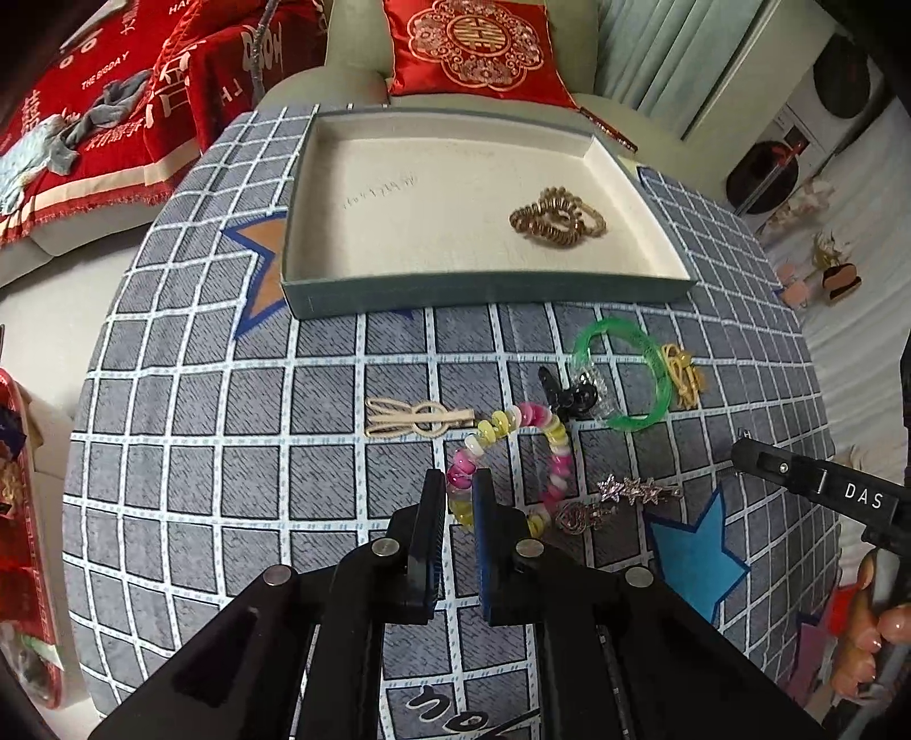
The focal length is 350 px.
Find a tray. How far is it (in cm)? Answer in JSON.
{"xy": [403, 201], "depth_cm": 22.9}
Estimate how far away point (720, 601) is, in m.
0.168
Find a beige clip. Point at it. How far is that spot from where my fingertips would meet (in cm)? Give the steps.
Where the fingertips would meet: pixel (458, 480), depth ≈ 13.1 cm
Beige clip: pixel (397, 417), depth ≈ 17.6 cm
Forward = object depth - fingertip depth = 17.6 - 13.1 = 4.5 cm
Right of the fingertips ≈ -3.1 cm
Down from the fingertips ≈ -2.0 cm
Distance = sqrt(forward^2 + right^2 + down^2) = sqrt(4.5^2 + (-3.1)^2 + (-2.0)^2) = 5.8 cm
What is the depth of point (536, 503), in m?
0.174
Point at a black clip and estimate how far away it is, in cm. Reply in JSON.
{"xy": [570, 402], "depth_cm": 18.5}
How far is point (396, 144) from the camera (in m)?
0.261
